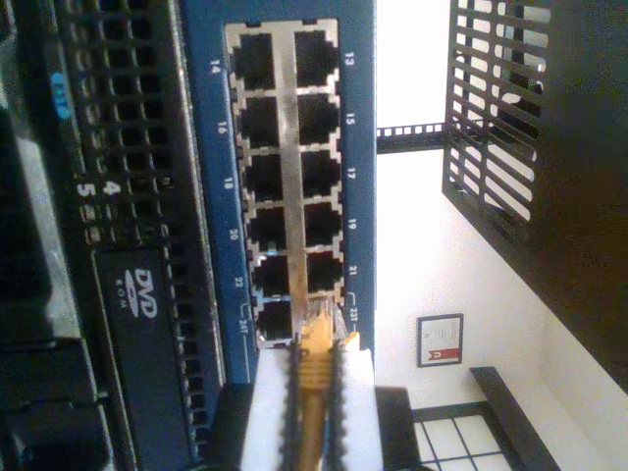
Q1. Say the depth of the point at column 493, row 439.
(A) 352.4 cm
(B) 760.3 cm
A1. (A)

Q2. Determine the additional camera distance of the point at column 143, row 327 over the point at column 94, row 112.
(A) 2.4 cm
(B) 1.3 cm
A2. (A)

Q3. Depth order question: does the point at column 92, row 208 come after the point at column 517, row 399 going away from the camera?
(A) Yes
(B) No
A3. (B)

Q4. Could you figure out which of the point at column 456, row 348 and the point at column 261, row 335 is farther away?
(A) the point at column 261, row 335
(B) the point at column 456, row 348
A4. (B)

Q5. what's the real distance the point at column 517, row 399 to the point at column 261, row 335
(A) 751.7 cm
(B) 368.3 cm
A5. (B)

